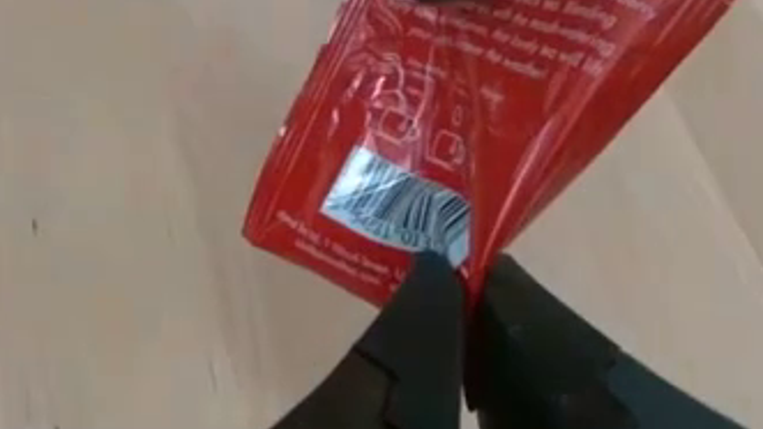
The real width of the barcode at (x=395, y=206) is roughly 10 mm.
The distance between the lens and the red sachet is 103 mm.
